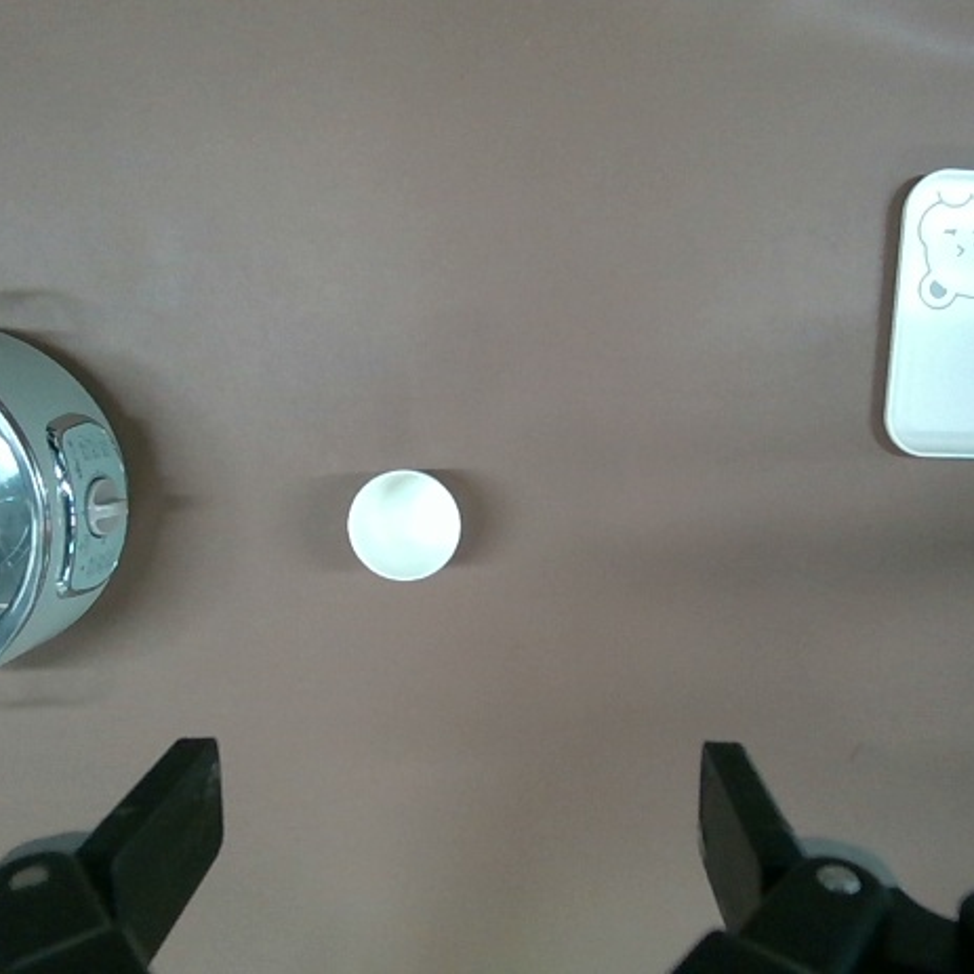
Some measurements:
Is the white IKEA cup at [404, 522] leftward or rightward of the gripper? left
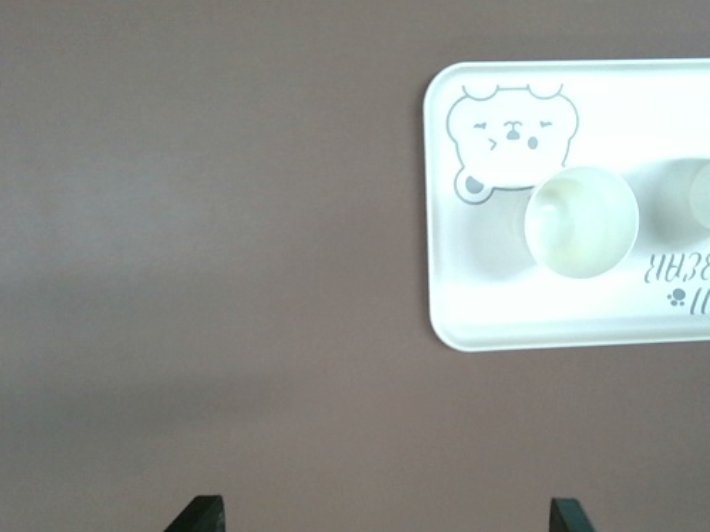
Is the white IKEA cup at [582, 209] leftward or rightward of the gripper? right
